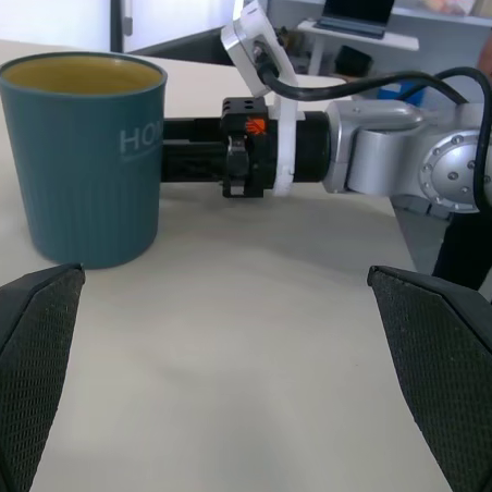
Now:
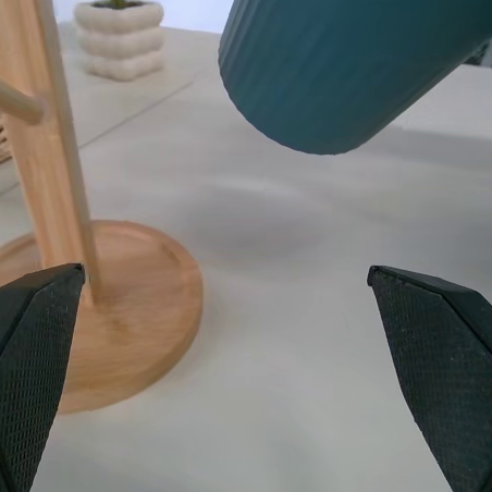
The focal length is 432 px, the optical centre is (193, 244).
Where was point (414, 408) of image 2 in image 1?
on the gripper
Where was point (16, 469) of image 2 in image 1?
on the gripper
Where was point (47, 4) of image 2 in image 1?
out of view
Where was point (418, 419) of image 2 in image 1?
on the gripper
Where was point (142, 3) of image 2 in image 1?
out of view
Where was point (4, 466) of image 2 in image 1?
on the gripper
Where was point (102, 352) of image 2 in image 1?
out of view
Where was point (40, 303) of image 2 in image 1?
on the gripper
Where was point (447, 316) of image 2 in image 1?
on the gripper
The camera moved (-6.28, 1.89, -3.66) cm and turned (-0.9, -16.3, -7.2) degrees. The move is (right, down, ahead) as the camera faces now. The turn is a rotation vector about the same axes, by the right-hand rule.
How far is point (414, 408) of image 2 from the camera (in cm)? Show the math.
Match in image 1: it moves with the camera, so can't triangulate
Depth ≈ 8.4 cm
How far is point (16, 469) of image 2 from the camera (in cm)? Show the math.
Match in image 1: it moves with the camera, so can't triangulate
Depth ≈ 6.6 cm
